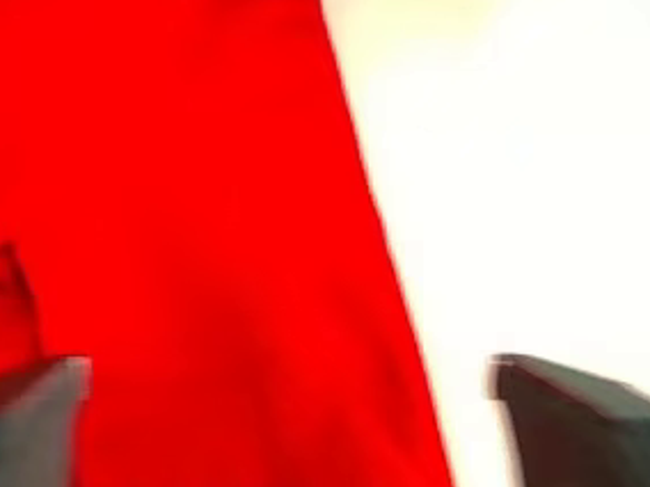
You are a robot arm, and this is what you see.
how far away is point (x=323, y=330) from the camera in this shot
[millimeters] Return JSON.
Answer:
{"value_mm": 202}
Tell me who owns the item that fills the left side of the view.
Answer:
I can't tell who owns it from the photo.
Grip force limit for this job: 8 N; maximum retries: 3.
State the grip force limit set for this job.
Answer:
The grip force limit is 8 N.
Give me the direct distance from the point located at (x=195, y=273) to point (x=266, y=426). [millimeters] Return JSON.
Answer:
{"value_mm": 44}
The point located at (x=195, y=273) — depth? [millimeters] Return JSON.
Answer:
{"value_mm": 210}
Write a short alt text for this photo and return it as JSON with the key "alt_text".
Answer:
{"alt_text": "Blurry close-up of bright red fabric beside a white area, with dark gripper fingers at the lower corners"}
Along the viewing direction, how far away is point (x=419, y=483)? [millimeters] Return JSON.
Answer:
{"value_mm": 179}
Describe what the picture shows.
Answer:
A blurry close-up shows a bright red, fabric-like item filling the left side, a bright white area on the right, and dark gripper fingers at the two lower corners.
